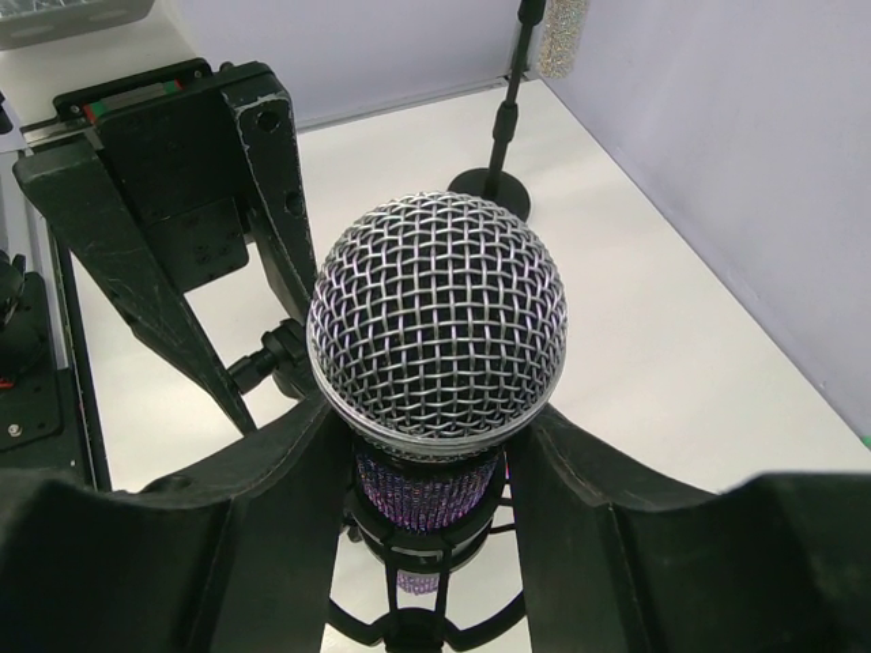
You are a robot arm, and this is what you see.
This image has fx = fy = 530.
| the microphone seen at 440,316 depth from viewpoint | 95 millimetres |
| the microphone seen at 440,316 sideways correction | Right 3 millimetres |
